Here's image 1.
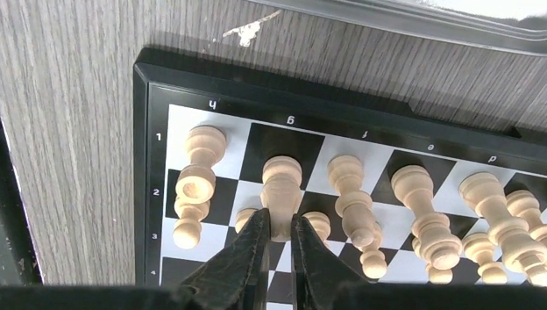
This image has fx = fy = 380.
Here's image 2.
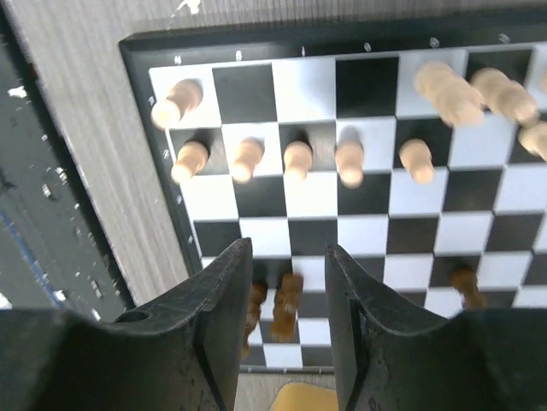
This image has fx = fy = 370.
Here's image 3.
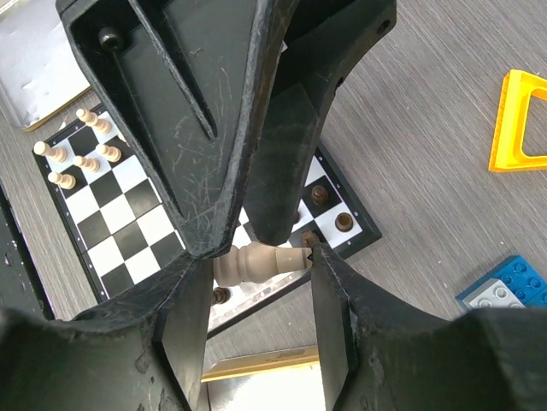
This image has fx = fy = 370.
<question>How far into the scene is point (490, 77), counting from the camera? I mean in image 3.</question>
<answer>Point (490, 77) sits about 14.3 inches away.</answer>
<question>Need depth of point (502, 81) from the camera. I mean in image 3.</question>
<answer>About 14.2 inches from the camera.</answer>
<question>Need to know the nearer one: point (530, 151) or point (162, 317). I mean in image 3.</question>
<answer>Point (162, 317) is closest.</answer>
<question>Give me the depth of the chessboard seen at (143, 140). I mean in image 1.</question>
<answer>Estimated at 6.3 inches.</answer>
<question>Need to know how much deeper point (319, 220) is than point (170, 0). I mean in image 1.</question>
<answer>About 1.6 inches further away.</answer>
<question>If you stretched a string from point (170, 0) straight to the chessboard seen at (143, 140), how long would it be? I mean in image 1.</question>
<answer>About 2.2 inches, straight-line.</answer>
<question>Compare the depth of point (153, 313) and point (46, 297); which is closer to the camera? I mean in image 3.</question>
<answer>The closer one is point (153, 313).</answer>
